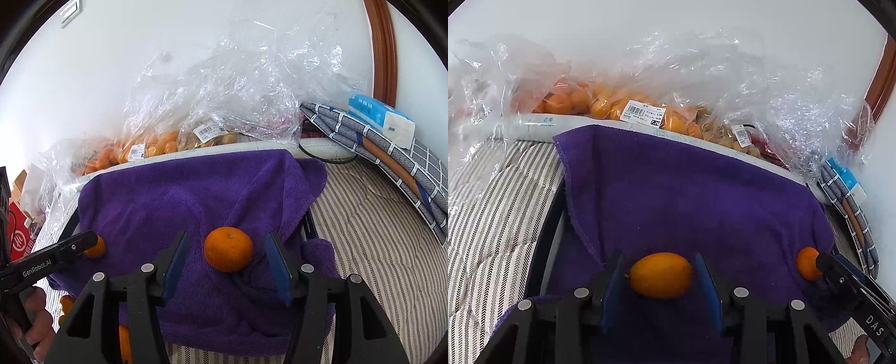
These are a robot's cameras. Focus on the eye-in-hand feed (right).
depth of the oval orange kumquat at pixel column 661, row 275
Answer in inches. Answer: 4.2 inches.
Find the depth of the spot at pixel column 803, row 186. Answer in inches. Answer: 10.4 inches.
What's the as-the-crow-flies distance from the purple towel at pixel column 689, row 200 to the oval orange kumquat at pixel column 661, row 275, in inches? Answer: 4.0 inches.
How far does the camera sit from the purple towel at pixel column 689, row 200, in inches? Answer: 7.8 inches.
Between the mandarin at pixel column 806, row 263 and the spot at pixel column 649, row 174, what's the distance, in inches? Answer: 7.7 inches.
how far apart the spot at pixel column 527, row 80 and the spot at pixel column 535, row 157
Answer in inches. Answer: 3.9 inches.
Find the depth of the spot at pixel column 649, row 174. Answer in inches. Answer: 7.9 inches.
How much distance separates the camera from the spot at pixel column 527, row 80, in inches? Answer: 6.5 inches.
